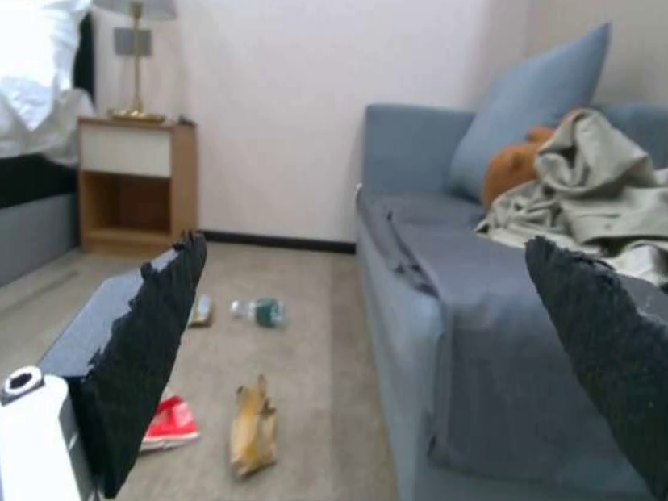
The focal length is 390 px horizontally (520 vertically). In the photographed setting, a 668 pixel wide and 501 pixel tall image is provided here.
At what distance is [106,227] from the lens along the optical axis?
1813 mm

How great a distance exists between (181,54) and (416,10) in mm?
1166

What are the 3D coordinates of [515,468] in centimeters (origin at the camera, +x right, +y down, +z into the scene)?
(24.6, 22.1, 52.7)

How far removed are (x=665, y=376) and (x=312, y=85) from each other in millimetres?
1985

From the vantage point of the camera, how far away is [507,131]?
1.30 metres

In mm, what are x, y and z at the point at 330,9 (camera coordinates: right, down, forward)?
(-18, -879, 1898)

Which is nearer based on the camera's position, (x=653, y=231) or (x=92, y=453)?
(x=92, y=453)

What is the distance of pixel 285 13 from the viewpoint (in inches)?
74.87

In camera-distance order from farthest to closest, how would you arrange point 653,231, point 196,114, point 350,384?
point 196,114 → point 350,384 → point 653,231

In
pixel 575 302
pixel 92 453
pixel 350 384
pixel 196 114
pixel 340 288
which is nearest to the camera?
pixel 92 453

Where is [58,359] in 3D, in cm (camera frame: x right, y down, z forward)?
(-4.9, 1.5, 6.9)

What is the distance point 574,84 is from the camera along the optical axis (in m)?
1.17

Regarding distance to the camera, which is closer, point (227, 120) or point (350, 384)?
point (350, 384)

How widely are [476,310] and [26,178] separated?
1.64 metres

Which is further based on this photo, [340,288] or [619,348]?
[340,288]

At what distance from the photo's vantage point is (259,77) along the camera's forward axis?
1.94m

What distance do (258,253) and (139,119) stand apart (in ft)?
2.23

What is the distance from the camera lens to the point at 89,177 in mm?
1693

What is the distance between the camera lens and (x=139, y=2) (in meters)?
1.60

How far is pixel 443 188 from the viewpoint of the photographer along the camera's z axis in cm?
182.8

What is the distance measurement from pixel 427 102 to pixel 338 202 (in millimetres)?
582

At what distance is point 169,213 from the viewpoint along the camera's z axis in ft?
6.28

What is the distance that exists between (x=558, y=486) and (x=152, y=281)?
624mm
